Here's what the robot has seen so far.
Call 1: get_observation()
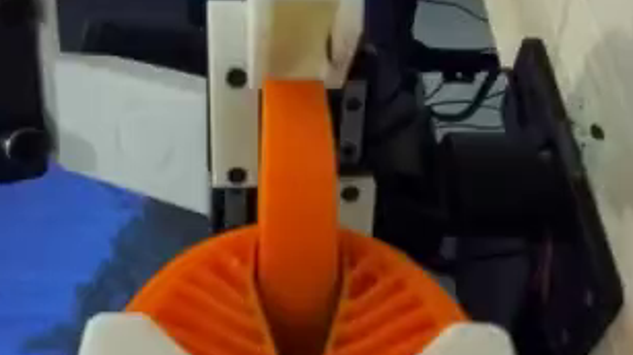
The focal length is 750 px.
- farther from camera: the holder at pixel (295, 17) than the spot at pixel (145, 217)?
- no
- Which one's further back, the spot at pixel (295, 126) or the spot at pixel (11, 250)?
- the spot at pixel (11, 250)
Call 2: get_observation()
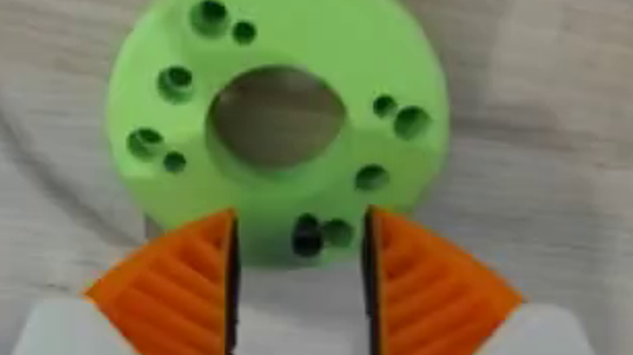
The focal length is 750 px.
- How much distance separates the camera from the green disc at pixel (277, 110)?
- 0.212 m
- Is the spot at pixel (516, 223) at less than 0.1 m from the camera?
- no
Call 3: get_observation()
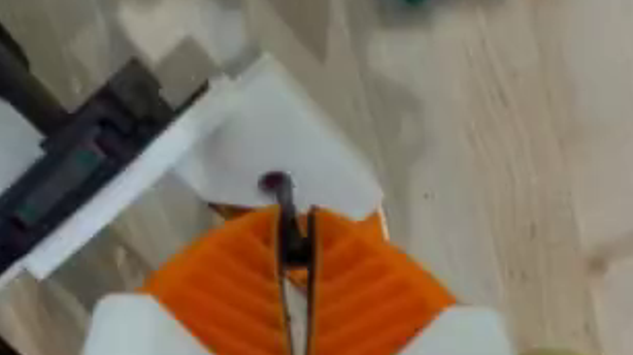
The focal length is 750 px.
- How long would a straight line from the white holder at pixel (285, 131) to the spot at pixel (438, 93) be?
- 0.201 m
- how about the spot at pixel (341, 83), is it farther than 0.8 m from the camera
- no
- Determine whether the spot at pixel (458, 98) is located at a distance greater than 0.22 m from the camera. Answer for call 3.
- yes
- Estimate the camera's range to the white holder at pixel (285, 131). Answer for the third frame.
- 0.209 m
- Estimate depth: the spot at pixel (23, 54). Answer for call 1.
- 0.335 m
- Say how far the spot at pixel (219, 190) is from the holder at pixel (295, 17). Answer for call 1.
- 0.104 m
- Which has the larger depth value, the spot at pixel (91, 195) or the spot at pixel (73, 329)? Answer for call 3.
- the spot at pixel (73, 329)
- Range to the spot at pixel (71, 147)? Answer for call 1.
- 0.346 m
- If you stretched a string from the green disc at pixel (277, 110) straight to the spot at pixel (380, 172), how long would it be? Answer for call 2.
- 0.034 m
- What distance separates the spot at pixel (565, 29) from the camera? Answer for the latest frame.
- 0.390 m
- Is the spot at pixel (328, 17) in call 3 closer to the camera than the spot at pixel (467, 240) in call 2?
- no
